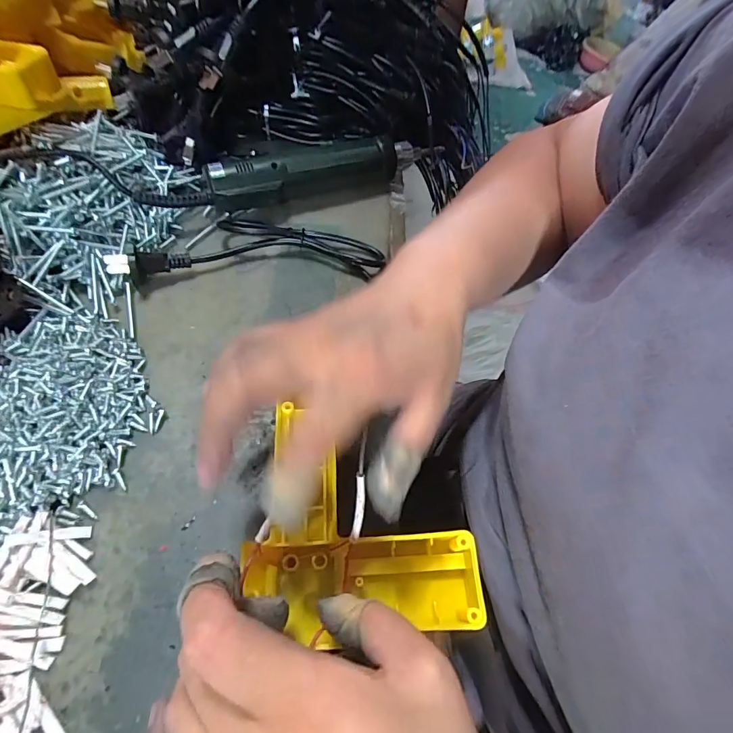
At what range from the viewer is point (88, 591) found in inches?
8.41

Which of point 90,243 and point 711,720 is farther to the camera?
point 90,243

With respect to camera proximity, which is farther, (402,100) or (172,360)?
(402,100)

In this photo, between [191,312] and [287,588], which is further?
[191,312]

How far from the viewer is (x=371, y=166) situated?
40.8cm

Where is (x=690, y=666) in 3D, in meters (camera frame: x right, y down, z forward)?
(0.106, 0.098, 0.136)

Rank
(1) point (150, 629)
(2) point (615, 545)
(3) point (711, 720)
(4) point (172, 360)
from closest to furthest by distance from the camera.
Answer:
(3) point (711, 720), (2) point (615, 545), (1) point (150, 629), (4) point (172, 360)

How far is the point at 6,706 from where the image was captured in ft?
0.595

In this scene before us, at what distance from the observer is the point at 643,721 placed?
14.4 cm

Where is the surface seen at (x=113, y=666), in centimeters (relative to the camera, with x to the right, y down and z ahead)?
(-12.0, 14.3, 19.8)

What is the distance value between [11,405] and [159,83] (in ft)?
1.090

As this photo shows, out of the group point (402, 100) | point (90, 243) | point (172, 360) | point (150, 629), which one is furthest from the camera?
point (402, 100)

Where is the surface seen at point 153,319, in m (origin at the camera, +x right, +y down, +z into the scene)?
(-0.163, -0.036, 0.318)

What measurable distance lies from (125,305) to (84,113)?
8.46 inches

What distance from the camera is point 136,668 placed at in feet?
0.647

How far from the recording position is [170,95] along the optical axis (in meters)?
0.404

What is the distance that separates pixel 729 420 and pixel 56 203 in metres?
0.440

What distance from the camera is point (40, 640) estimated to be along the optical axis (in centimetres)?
19.7

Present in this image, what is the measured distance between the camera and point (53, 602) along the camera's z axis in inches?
8.11

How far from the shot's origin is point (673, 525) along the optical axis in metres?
0.153

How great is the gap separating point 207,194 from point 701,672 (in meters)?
0.420

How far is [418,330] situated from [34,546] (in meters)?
0.225

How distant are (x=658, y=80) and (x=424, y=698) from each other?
30.7 cm
